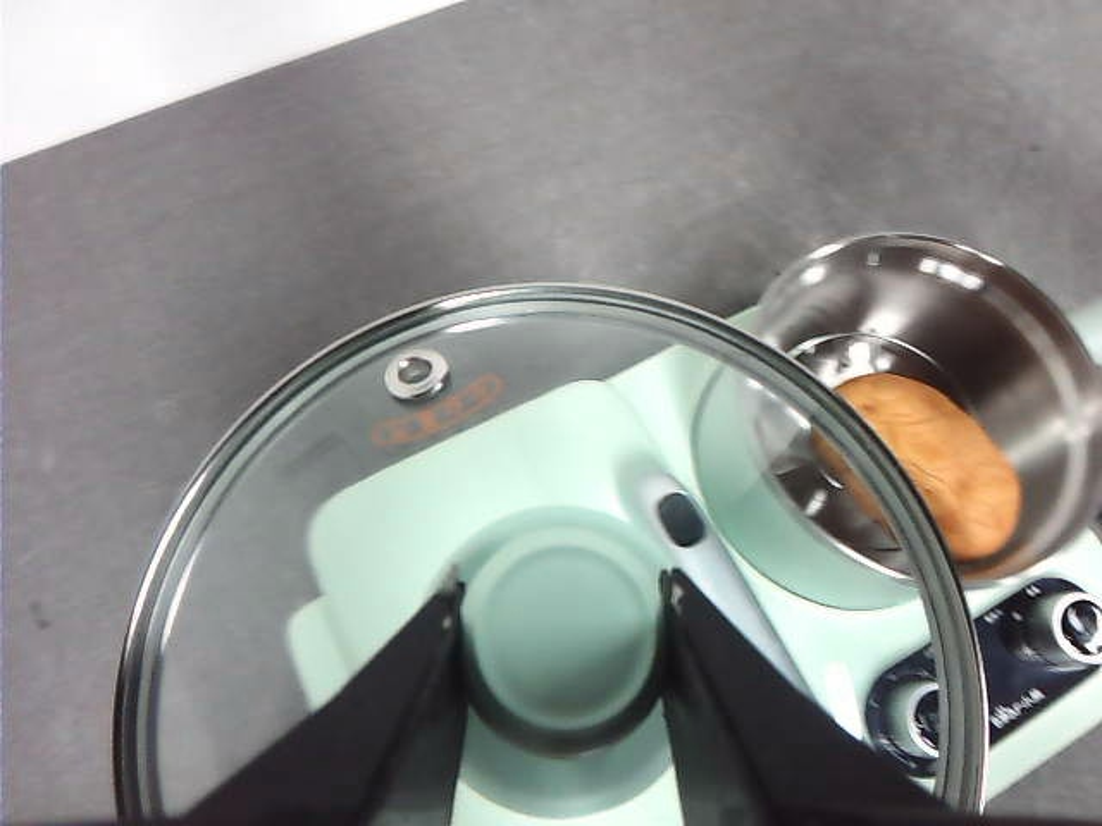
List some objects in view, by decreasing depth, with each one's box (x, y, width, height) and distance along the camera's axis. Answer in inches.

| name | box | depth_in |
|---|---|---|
| metal pot | [754, 234, 348, 348] | 14.8 |
| mint green toy stove | [288, 349, 814, 475] | 14.5 |
| brown potato | [816, 373, 207, 188] | 12.4 |

